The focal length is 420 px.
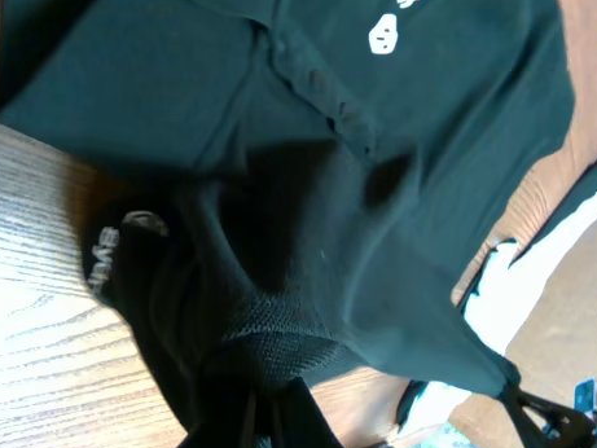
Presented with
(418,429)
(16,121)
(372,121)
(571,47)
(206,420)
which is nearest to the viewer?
(206,420)

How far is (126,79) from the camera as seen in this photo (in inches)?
6.46

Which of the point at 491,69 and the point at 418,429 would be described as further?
the point at 418,429

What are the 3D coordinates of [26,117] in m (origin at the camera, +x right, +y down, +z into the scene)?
(-0.099, -0.039, 0.145)

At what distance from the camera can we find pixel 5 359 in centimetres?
18.4

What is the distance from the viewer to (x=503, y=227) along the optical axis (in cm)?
63.3

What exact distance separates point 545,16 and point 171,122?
37.6 centimetres

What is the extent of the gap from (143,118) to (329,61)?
0.386 feet

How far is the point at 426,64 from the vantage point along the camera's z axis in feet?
1.028

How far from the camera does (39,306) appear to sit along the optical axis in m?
0.185

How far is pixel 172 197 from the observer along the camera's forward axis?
0.187m

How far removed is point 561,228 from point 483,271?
11.64 inches

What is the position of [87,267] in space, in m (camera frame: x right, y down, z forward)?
(-0.097, 0.020, 0.186)

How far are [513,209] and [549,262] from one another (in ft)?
1.240

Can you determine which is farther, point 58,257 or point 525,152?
point 525,152

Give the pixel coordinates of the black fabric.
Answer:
(289, 222)

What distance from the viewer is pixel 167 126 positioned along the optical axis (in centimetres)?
18.5

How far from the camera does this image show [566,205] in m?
0.829
